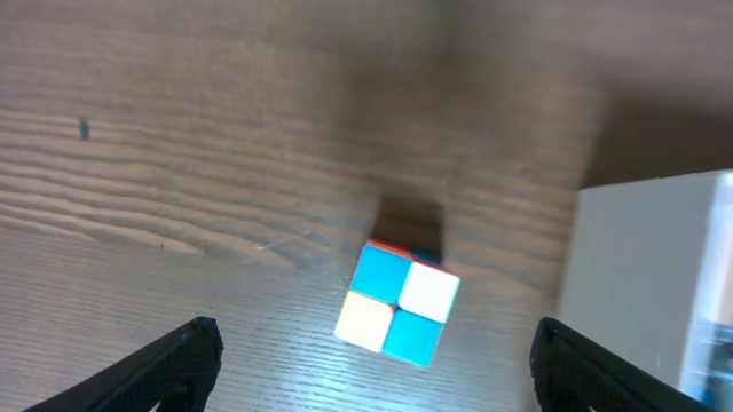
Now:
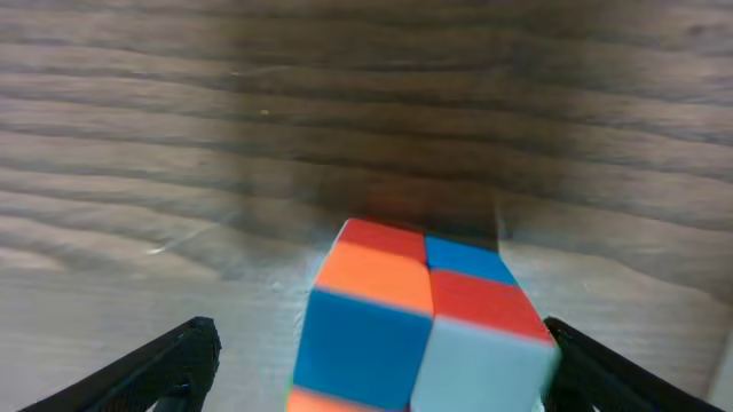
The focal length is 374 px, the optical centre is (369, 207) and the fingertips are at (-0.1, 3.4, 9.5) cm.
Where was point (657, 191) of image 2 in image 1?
[518, 239]
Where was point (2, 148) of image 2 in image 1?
[190, 184]
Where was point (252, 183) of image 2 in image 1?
[321, 217]
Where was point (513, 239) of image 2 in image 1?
[449, 258]
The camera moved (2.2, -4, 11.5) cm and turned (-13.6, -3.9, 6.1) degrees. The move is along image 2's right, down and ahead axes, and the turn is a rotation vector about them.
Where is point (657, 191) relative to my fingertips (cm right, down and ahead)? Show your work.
In image 1: (518, 239)
Lens distortion: small
Corrected for the turn = (518, 239) rotated by (13.6, 3.9, -6.1) degrees = (548, 131)
Shift in x = 548 - 657 = -109 px
Pixels from centre = 548 - 369 = 179 px
Depth = (focal length · move right - pixels from centre · move ahead) / shift = (374 · 2.2 - 179 · 11.5) / (-109) = (822.8 - 2058.5) / (-109) = -1235.7 / (-109) = 11.3 cm
Right of the camera = (x - centre x) · depth / focal length = (657 - 369) · 11.3 / 374 = 8.7 cm
Down from the camera = (y - centre y) · depth / focal length = (191 - 207) · 11.3 / 374 = -0.5 cm
Offset = (right, down, depth) - fingertips = (8.7, -0.5, 11.3) - (-0.1, 3.4, 9.5) = (8.8, -3.9, 1.8) cm
Between the fingers? no
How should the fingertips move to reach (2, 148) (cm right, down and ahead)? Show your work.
In image 1: (190, 184)
Lens distortion: small
Corrected for the turn = (190, 184) rotated by (13.6, 3.9, -6.1) degrees = (208, 113)
Shift in x = 208 - 2 = 206 px
Pixels from centre = 208 - 369 = -161 px
Depth = (focal length · move right - pixels from centre · move ahead) / shift = (374 · 2.2 - (-161) · 11.5) / 206 = (822.8 - (-1851.5)) / 206 = 2674.3 / 206 = 13.0 cm
Right of the camera ≈ -12.9 cm
Down from the camera ≈ -2.1 cm
Offset = (right, down, depth) - fingertips = (-12.9, -2.1, 13.0) - (-0.1, 3.4, 9.5) = (-12.8, -5.5, 3.5) cm
Between the fingers? no
